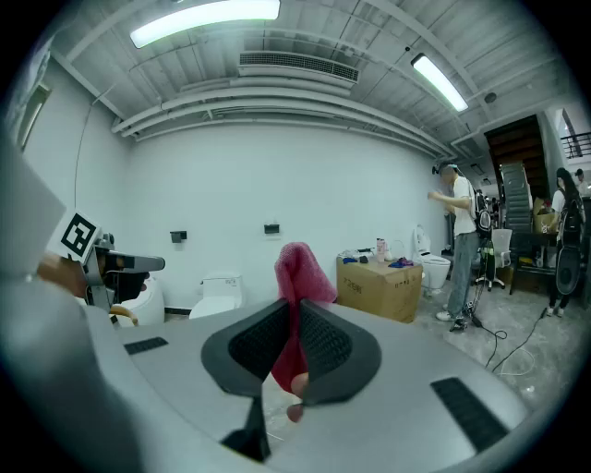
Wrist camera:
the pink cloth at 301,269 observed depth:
0.111 meters.
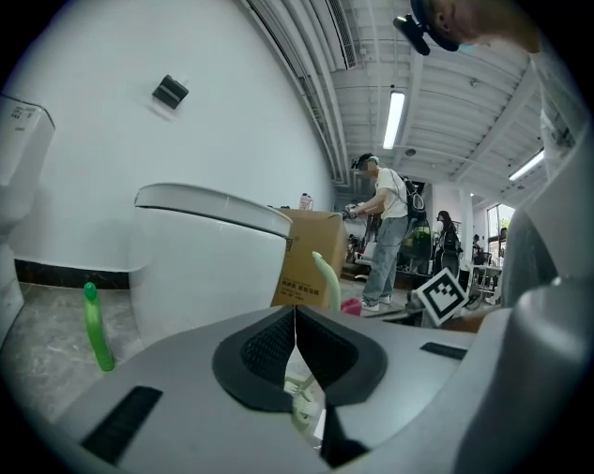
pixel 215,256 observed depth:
0.184 meters.
